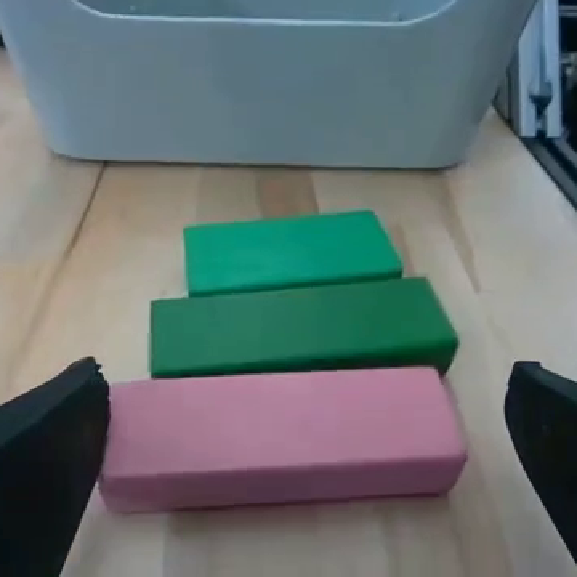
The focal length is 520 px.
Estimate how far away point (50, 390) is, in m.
0.089
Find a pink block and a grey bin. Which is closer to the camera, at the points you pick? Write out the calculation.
Pink block: pixel (279, 435), depth ≈ 10.7 cm
Grey bin: pixel (260, 72), depth ≈ 17.7 cm
Comparison: 10.7 < 17.7
Closer: pink block
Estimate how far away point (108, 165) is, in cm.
20.7
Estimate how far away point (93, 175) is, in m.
0.202
